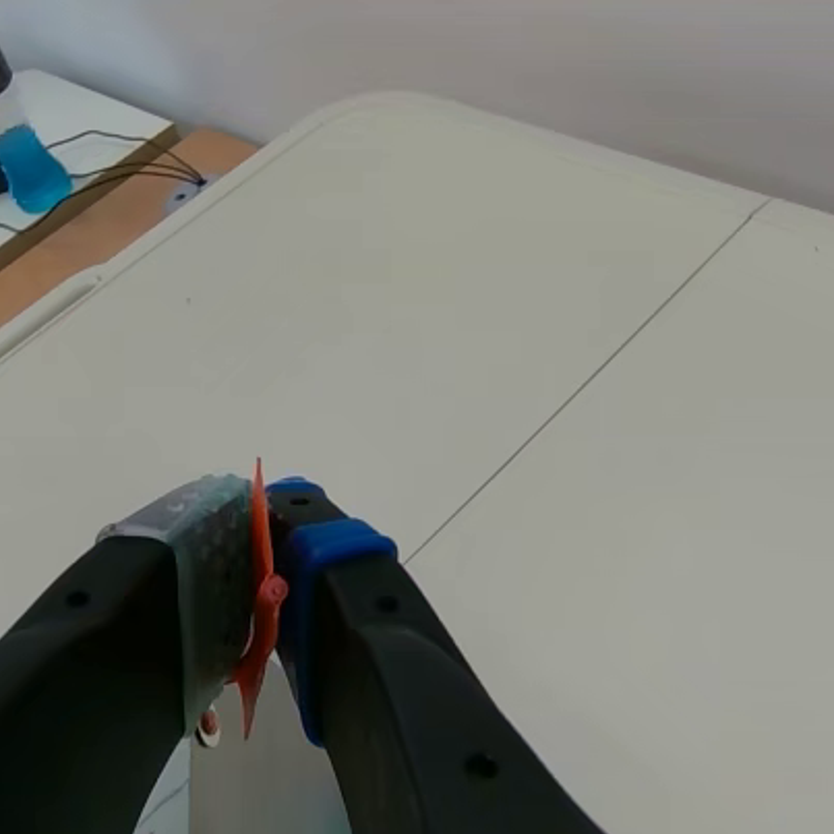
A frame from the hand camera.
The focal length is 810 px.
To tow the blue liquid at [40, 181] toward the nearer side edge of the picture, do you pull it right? no
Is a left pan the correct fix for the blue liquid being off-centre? yes
